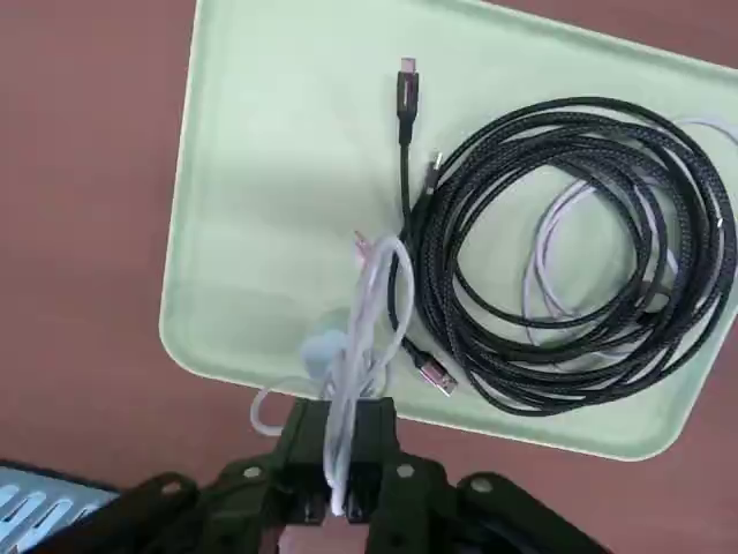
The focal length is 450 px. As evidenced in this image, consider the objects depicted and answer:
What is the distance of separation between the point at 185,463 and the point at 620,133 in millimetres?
374

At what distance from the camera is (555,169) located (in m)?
0.28

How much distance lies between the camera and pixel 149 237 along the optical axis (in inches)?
11.47

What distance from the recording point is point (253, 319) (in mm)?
307

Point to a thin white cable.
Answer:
(360, 335)

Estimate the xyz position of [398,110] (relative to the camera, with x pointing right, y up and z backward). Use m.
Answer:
(0.014, 0.093, -0.242)

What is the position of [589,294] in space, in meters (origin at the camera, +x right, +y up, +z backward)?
(0.148, -0.009, -0.302)

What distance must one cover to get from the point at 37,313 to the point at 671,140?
16.64 inches

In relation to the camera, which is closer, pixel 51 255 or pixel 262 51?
pixel 262 51

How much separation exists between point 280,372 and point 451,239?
0.494ft

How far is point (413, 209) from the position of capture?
284mm

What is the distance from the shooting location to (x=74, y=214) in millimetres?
287

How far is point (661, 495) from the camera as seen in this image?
13.68 inches

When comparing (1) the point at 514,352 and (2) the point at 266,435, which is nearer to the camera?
(1) the point at 514,352

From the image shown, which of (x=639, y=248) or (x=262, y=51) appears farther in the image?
(x=639, y=248)

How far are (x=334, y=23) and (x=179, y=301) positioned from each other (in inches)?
7.97

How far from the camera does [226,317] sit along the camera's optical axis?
1.005ft

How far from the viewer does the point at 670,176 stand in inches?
10.50
